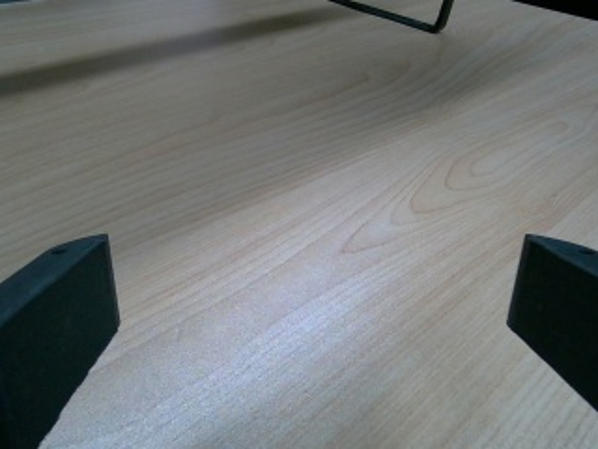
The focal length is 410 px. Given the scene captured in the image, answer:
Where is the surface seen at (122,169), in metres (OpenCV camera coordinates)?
(-0.125, -0.039, 0.279)

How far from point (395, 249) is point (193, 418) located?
138 millimetres

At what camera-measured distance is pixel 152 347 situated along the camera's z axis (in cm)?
17.3

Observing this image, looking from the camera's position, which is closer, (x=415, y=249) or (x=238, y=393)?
(x=238, y=393)

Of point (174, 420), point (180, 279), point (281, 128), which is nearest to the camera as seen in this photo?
point (174, 420)

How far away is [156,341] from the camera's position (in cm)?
17.5

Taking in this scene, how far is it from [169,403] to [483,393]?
0.12 m

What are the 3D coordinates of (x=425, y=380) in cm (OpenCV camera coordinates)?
(5.2, 6.5, 17.1)

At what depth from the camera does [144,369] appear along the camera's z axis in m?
0.16

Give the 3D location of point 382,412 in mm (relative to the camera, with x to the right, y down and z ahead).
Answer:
(32, 73, 159)

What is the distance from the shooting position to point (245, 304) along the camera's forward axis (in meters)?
0.20

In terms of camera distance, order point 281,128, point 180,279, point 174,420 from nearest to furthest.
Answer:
point 174,420 → point 180,279 → point 281,128

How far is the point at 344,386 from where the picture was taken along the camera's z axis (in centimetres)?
16.6

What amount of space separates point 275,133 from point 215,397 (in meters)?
0.23

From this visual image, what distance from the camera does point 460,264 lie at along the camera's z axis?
0.23 meters

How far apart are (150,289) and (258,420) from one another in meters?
0.09

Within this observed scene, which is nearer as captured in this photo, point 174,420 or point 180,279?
point 174,420

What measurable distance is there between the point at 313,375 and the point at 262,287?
5.3 centimetres

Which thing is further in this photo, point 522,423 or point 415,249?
point 415,249

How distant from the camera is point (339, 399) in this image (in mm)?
162

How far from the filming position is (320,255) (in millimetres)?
225

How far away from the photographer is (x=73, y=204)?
0.803ft

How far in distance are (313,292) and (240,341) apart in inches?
1.77
